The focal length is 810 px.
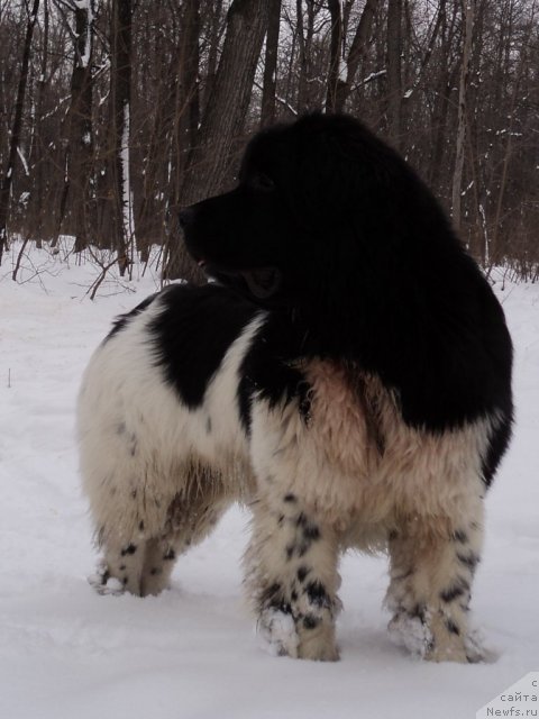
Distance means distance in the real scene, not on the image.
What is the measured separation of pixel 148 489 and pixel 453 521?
1.46m

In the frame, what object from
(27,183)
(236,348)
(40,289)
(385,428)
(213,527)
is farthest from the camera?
(27,183)

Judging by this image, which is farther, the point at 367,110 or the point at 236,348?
the point at 367,110

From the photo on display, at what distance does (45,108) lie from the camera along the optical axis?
84.7ft

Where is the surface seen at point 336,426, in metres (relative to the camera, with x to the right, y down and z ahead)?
(0.21, 0.21, 2.54)

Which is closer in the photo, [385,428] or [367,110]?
[385,428]

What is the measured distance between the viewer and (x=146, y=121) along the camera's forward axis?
1416cm

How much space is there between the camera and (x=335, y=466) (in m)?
2.54

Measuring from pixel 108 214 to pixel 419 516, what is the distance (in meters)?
16.9

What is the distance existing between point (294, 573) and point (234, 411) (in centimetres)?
71

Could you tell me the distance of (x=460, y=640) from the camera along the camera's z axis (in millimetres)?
2646

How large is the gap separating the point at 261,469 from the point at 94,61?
616 inches

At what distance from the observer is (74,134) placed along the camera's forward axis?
695 inches

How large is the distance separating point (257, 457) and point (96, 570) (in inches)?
54.1

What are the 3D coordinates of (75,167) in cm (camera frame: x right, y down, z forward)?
(-403, -398, 1694)

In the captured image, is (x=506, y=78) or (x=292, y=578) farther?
(x=506, y=78)

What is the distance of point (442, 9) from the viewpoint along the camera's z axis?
19969 millimetres

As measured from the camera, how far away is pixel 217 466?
3.42m

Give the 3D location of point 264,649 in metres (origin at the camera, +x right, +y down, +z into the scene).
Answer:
(-0.02, 0.95, 2.65)

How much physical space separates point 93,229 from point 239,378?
53.7 ft

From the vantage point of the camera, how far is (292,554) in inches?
105

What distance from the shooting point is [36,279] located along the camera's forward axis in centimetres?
1509

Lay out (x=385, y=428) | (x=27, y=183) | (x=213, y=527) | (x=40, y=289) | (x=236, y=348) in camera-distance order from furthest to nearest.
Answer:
(x=27, y=183) > (x=40, y=289) > (x=213, y=527) > (x=236, y=348) > (x=385, y=428)
